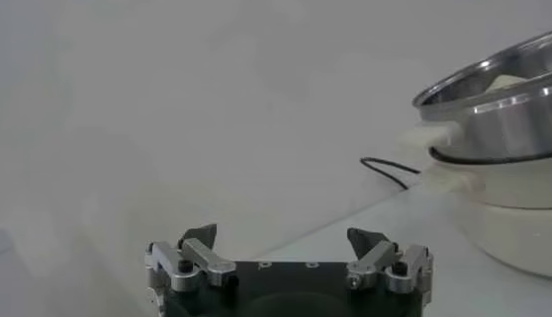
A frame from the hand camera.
The camera is separated from pixel (494, 205) by 360 mm.
Relative to pixel (467, 222), pixel (175, 57) is further back by 229 mm.
Of the two, pixel (372, 82) and pixel (504, 54), the farther is pixel (372, 82).
As the crow flies, pixel (137, 105) to pixel (372, 82) is 487 mm.
Between pixel (175, 57) and pixel (362, 66), the distance is 383 mm.
In this image, the depth of pixel (362, 66) is roughly 688 mm.
Going straight from pixel (467, 222) to pixel (504, 54) covers 263 mm.
